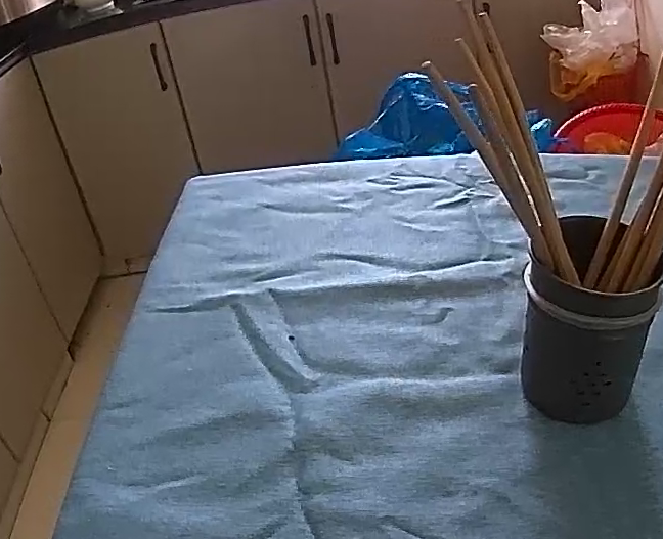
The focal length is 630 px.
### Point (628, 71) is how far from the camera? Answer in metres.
1.22

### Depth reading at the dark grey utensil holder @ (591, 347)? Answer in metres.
0.32

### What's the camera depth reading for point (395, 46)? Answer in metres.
1.46

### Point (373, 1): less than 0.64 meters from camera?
no

